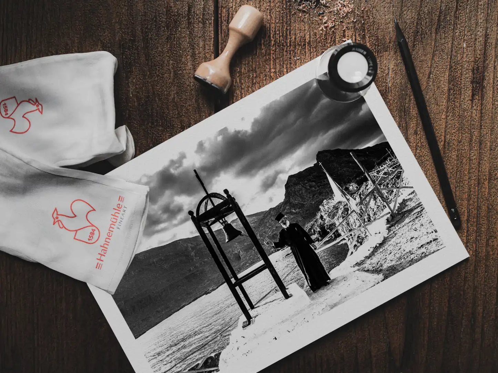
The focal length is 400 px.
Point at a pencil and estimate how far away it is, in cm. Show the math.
Pixel: (427, 128)
Endpoints: (394, 19), (457, 228)
Span in pixels = sqrt((457 - 394)^2 + (228 - 19)^2) = 218 px
Actual span: about 17.7 cm
Depth = focal length * actual span / span in pixels = 400 * 17.7 / 218 = 32.5 cm
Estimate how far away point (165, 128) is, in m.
0.331
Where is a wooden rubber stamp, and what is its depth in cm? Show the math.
Pixel: (235, 41)
Endpoints: (209, 84), (255, 9)
Span in pixels = sqrt((255 - 209)^2 + (84 - 9)^2) = 88 px
Actual span: about 7.0 cm
Depth = focal length * actual span / span in pixels = 400 * 7.0 / 88 = 31.8 cm
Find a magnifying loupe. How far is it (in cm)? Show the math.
Pixel: (346, 71)
Endpoints: (322, 91), (371, 51)
Span in pixels = sqrt((371 - 322)^2 + (91 - 51)^2) = 63 px
Actual span: about 4.6 cm
Depth = focal length * actual span / span in pixels = 400 * 4.6 / 63 = 29.2 cm
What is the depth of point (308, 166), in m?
0.330
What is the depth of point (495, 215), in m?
0.329
